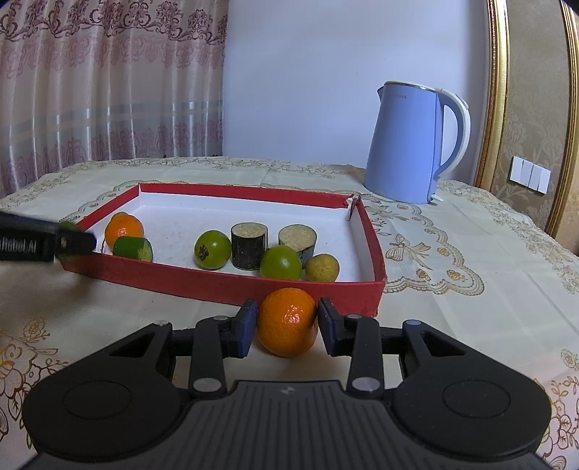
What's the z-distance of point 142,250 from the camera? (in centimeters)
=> Somewhere near 21.3 cm.
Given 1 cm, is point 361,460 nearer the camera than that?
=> No.
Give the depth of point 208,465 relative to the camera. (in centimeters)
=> That's 3.3 cm.
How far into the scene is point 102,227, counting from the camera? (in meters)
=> Estimated at 0.282 m.
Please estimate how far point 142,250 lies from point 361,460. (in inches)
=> Best guess: 9.0 in.
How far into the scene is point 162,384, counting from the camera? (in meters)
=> The camera is 0.053 m from point 162,384.
